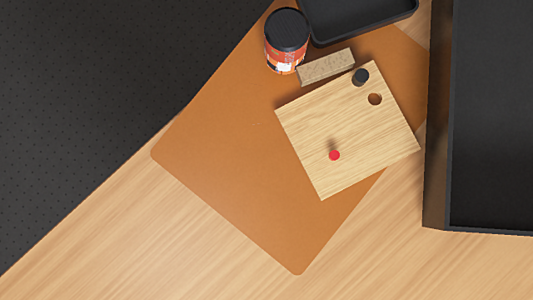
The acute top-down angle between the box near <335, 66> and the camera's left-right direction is 21°.
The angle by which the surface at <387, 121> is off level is 0°.
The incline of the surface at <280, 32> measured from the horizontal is 0°.
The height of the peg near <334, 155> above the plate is 1.6 centimeters.
